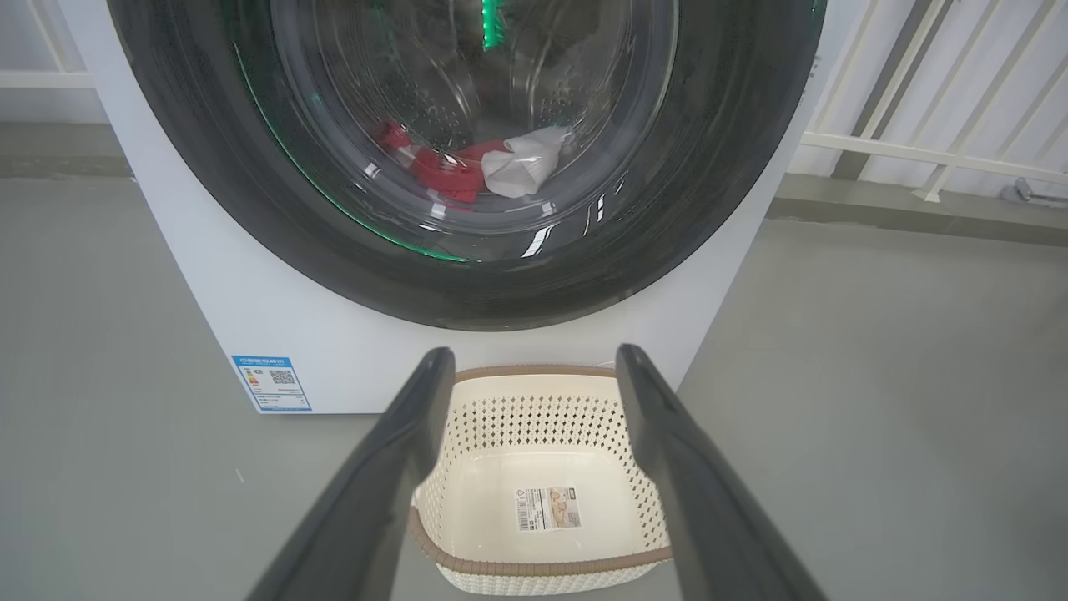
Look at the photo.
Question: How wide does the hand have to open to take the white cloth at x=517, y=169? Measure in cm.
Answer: approx. 8.8 centimeters

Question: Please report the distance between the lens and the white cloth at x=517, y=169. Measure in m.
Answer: approx. 0.460 meters

